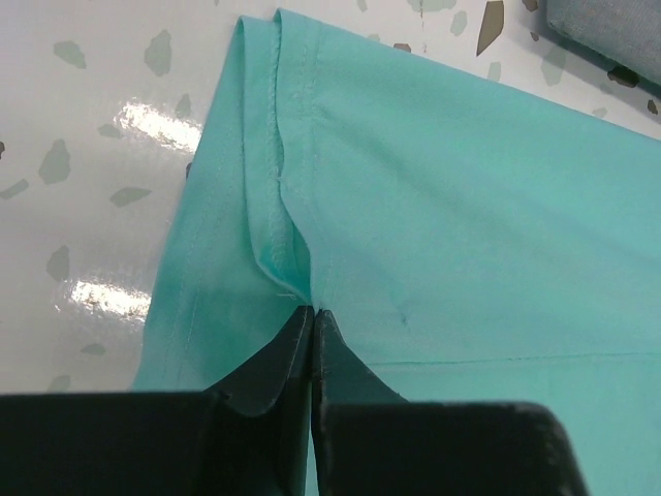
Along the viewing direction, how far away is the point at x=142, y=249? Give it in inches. 6.3 in
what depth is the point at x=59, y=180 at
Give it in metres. 0.150 m
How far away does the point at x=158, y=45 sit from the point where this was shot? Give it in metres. 0.153 m
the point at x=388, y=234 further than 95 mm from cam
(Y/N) Y
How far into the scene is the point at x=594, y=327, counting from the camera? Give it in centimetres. 20.7 cm
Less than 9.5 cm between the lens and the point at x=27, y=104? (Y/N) N
